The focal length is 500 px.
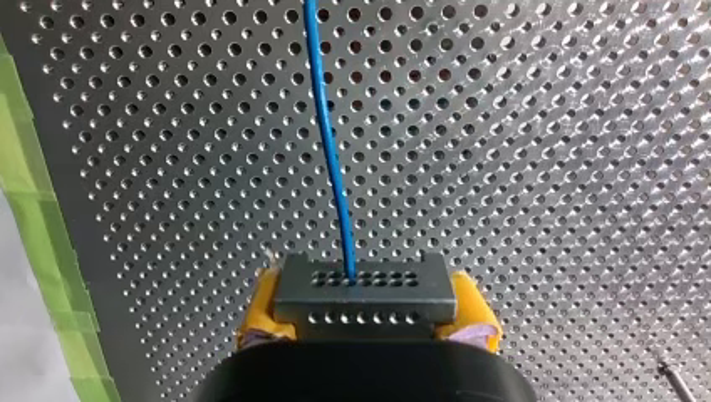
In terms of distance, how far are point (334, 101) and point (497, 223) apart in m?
0.165

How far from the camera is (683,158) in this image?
1.234 ft

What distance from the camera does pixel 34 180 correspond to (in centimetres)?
39.3

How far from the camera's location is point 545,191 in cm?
39.2

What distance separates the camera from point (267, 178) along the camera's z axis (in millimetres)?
389

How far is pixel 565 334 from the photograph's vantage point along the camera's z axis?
0.477m

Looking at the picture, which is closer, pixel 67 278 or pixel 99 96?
pixel 99 96

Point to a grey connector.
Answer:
[364, 290]

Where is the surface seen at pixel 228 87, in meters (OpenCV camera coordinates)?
(-0.089, -0.089, 0.351)

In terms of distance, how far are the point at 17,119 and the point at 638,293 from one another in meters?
0.520

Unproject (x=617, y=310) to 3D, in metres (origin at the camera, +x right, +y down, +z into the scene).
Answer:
(0.235, 0.086, 0.459)

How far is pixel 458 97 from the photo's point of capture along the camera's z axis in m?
0.353

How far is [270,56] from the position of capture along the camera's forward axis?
339 millimetres

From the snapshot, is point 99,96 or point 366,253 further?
point 366,253

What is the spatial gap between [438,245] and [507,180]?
78 millimetres

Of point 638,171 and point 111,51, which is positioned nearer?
point 111,51

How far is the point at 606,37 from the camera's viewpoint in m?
0.331

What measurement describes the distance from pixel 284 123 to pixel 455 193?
0.142 m
